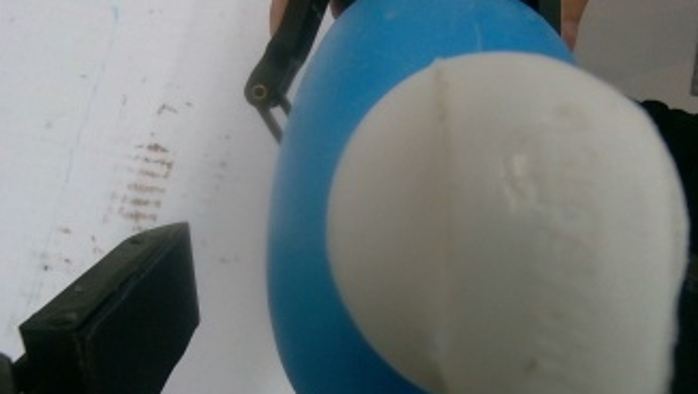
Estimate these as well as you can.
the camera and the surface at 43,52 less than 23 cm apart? no
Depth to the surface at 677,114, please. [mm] Around 484 mm.
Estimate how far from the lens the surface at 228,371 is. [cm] I'd say 35 cm.
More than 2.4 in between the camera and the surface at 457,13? yes
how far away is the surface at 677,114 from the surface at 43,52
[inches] Roughly 24 in in a straight line.
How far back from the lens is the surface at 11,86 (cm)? 37 cm, roughly.
